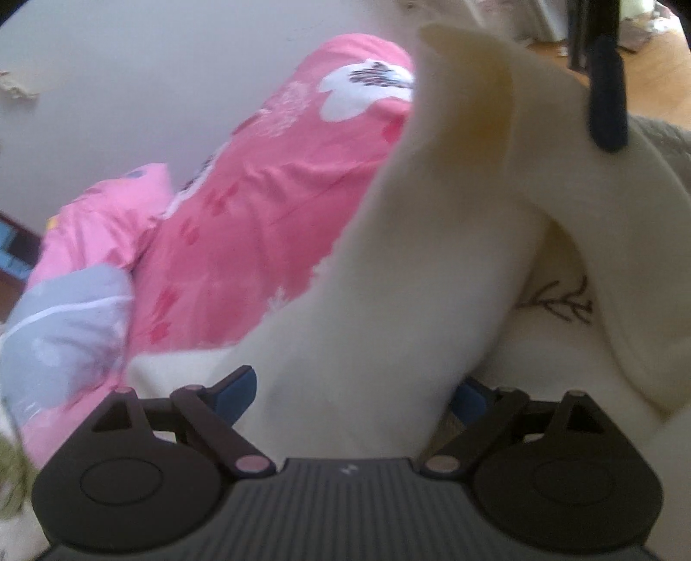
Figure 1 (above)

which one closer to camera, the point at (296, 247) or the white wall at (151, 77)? The point at (296, 247)
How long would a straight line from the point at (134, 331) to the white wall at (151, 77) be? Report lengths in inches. 41.7 in
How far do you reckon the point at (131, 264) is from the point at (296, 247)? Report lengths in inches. 20.7 in
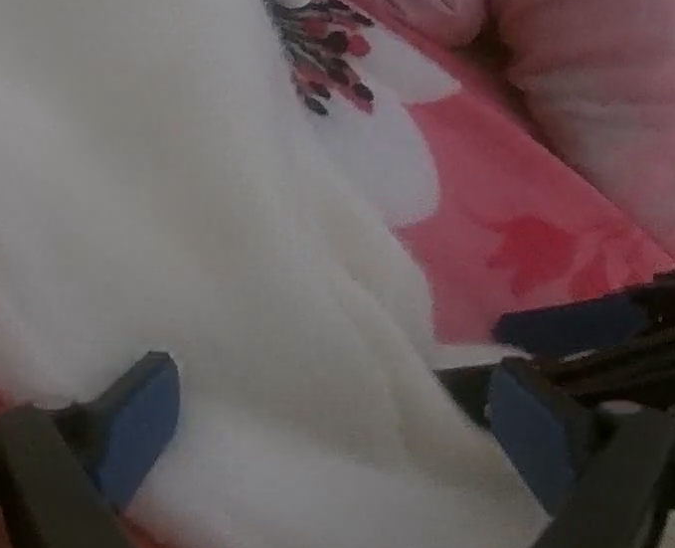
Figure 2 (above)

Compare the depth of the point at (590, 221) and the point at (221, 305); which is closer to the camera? The point at (221, 305)
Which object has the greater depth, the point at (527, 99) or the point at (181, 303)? The point at (527, 99)
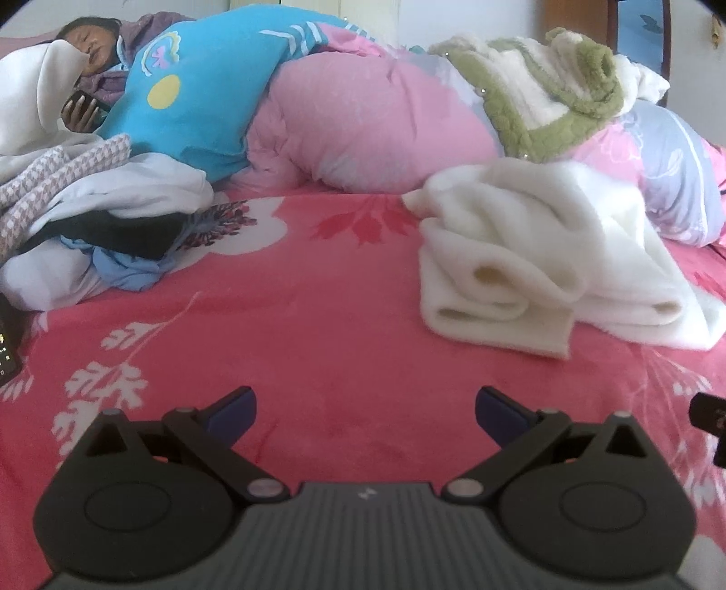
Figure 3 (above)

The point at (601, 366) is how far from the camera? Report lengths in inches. 8.0 in
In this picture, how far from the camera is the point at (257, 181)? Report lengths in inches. 17.7 in
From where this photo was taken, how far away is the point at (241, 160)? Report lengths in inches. 16.9 in
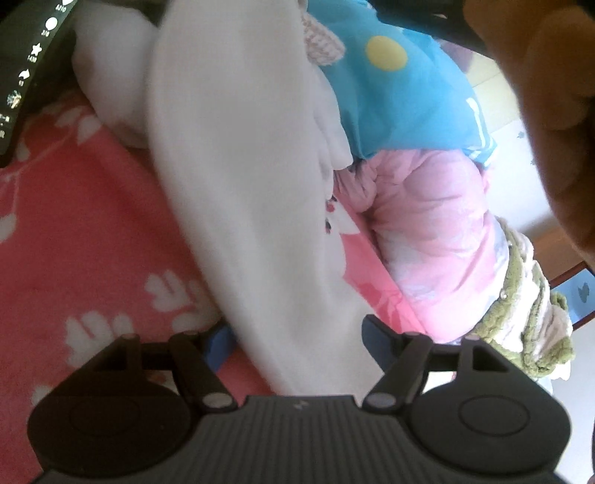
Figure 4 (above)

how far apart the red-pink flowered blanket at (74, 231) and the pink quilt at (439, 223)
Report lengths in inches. 16.7 in
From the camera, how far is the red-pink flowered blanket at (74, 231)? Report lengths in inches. 3.8 in
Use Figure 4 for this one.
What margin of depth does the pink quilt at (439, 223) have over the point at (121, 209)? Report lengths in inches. 10.1 in
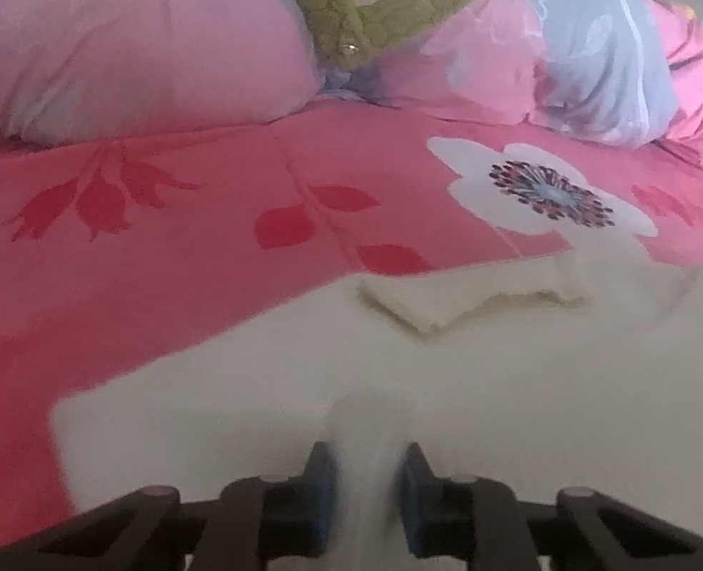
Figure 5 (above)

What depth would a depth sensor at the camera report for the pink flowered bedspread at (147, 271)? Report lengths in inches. 11.4 in
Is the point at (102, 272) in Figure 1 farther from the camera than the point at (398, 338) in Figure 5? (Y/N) Y
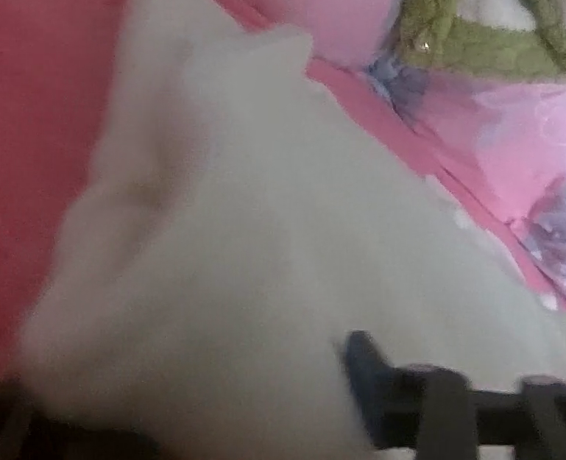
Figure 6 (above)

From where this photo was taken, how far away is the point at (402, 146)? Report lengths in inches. 20.2 in
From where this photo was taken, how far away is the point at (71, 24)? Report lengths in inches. 8.8 in
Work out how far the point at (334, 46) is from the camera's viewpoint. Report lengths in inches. 19.0 in
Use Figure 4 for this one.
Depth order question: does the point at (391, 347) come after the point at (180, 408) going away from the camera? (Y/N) Y
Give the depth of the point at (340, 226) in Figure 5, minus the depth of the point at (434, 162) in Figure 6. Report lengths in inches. -8.4 in
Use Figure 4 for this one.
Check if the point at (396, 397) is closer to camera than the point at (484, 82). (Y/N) Y
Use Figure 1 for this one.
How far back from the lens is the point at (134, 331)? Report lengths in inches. 19.6 in
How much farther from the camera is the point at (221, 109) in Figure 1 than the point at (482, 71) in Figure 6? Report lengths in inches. 22.4 in
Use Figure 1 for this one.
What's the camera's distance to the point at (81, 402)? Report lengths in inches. 14.8 in
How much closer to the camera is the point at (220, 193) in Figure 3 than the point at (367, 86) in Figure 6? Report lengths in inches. 5.5 in
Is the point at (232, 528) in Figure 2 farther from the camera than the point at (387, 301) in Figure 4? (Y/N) N
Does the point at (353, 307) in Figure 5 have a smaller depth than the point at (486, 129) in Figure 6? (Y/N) Y
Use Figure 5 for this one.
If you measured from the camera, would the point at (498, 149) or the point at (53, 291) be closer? The point at (53, 291)
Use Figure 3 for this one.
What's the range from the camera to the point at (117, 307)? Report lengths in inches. 8.7 in
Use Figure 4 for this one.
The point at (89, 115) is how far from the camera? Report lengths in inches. 4.3 in
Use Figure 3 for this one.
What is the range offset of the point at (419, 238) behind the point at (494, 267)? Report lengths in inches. 4.7 in
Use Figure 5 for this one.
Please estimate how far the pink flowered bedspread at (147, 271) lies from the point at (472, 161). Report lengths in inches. 14.1 in
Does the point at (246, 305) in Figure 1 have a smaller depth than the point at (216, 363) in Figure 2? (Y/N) N
